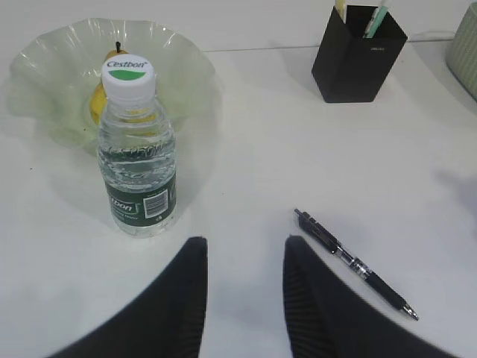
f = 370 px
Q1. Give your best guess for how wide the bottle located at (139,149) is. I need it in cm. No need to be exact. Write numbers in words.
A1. five centimetres

